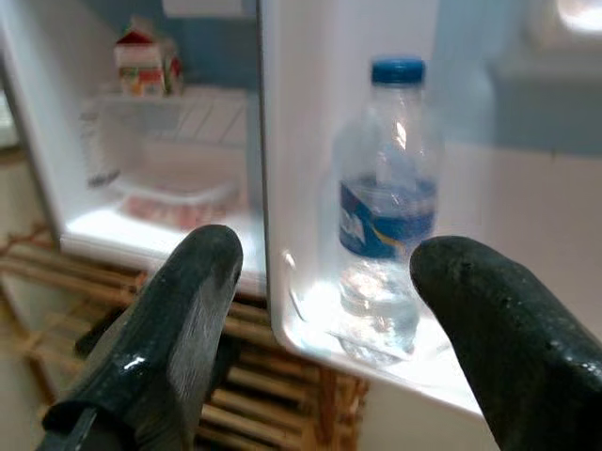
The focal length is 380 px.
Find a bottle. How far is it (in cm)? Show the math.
Location: (388, 150)
Edge pixels: (339, 212), (434, 210)
Apparent size = √((434 − 339)² + (212 − 210)²) = 95 px
True size ≈ 5.8 cm
Distance = focal length × true size ÷ apparent size = 380 × 5.8 ÷ 95 = 23.2 cm
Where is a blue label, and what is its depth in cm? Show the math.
Location: (372, 235)
Edge pixels: (340, 220), (433, 221)
Apparent size = √((433 − 340)² + (221 − 220)²) = 93 px
True size ≈ 5.8 cm
Distance = focal length × true size ÷ apparent size = 380 × 5.8 ÷ 93 = 23.7 cm
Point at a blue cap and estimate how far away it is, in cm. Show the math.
Location: (389, 70)
Edge pixels: (372, 70), (424, 70)
Apparent size = 424 − 372 = 52 px
True size ≈ 2.6 cm
Distance = focal length × true size ÷ apparent size = 380 × 2.6 ÷ 52 = 19.0 cm
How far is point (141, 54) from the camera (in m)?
0.495
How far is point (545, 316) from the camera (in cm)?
6.3
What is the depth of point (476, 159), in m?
0.250
